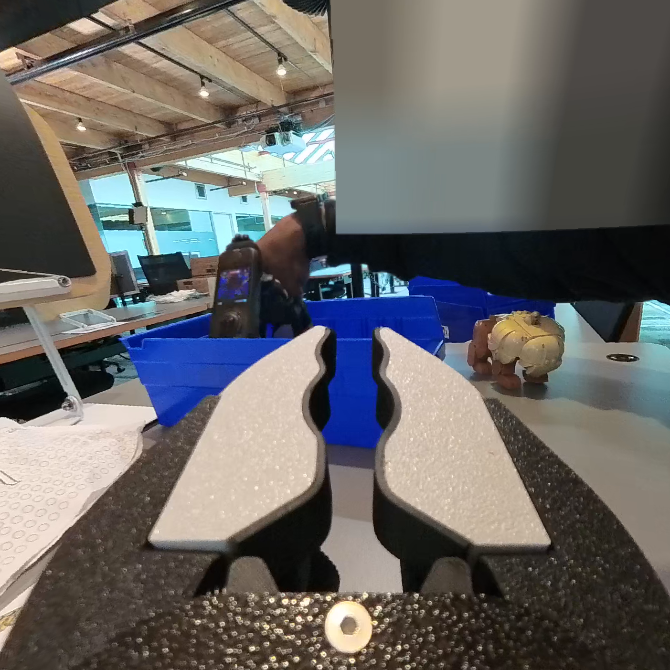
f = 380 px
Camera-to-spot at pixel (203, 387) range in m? 0.379
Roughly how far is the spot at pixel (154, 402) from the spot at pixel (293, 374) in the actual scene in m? 0.366
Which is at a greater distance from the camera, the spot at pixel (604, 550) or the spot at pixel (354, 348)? spot at pixel (354, 348)
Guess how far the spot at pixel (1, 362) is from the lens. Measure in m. 1.413
